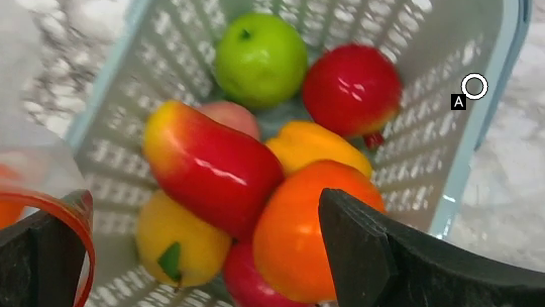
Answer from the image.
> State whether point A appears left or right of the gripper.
Should be right.
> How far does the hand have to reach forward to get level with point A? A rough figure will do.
7 cm ahead.
